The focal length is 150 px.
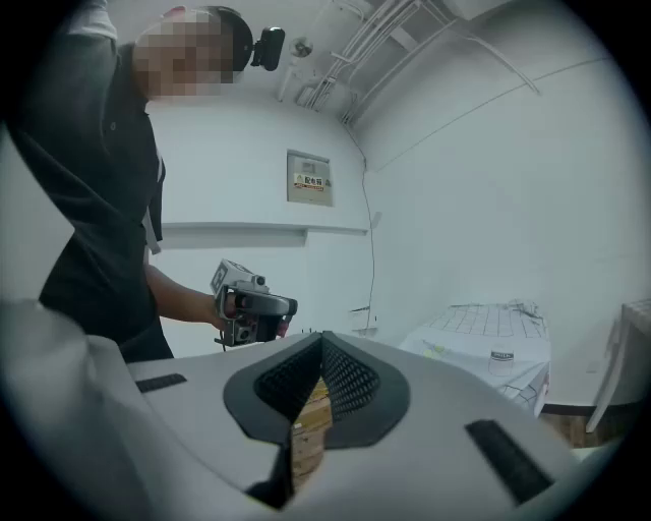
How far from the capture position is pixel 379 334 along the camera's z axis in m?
1.583

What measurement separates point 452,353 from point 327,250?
1.181 metres

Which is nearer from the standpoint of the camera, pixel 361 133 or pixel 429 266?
pixel 429 266

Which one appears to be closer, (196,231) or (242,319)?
(242,319)

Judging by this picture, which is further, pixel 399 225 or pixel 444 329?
pixel 399 225

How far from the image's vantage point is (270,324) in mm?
255

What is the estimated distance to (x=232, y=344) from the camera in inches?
8.80

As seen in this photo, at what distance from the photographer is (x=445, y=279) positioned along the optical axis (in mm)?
1005

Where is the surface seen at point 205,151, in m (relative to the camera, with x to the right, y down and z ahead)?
(-1.013, -0.911, 0.948)

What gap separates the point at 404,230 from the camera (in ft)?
4.367

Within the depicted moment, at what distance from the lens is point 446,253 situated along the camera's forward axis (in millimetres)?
1001

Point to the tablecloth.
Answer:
(489, 342)

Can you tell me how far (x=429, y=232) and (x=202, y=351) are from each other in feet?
6.979

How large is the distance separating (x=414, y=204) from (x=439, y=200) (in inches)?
9.30

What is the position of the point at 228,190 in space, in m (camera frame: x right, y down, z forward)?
(-0.763, -0.533, 1.036)

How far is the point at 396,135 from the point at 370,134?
42.9 cm

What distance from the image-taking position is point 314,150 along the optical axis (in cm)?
143.3

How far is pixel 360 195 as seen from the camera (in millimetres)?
1626
